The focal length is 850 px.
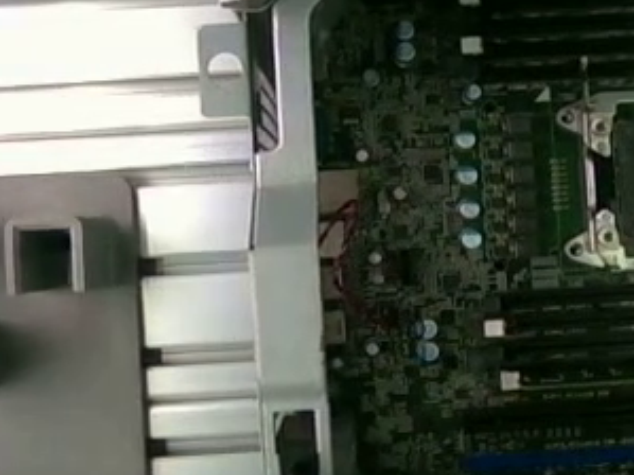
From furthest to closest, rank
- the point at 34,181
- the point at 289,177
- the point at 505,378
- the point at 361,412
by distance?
the point at 34,181, the point at 361,412, the point at 505,378, the point at 289,177

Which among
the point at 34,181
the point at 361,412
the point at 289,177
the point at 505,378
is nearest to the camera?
the point at 289,177

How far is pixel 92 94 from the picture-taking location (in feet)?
1.241

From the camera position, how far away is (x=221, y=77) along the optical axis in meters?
0.220

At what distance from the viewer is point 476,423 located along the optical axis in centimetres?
34.9

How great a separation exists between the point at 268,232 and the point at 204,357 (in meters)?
0.181

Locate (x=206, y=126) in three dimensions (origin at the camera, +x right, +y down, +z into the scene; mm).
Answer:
(-48, -50, 376)

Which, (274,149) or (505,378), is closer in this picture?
(274,149)

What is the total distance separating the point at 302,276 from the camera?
0.203 metres

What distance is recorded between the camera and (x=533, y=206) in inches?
13.49

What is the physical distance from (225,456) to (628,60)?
0.799 feet

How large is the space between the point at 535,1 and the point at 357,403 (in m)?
0.184

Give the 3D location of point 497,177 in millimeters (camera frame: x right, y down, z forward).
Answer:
(76, -25, 348)

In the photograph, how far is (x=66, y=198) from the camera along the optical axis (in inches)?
14.75

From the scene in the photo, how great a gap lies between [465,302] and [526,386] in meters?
0.043

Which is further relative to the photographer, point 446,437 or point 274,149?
point 446,437

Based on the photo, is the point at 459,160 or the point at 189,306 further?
the point at 189,306

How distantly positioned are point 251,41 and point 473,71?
0.150 meters

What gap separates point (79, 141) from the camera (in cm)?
37.8

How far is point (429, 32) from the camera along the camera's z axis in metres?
0.348

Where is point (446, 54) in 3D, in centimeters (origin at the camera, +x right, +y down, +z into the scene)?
(5.4, -7.7, 34.8)

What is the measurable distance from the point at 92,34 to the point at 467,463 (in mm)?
247

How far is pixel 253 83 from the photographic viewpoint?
0.220m
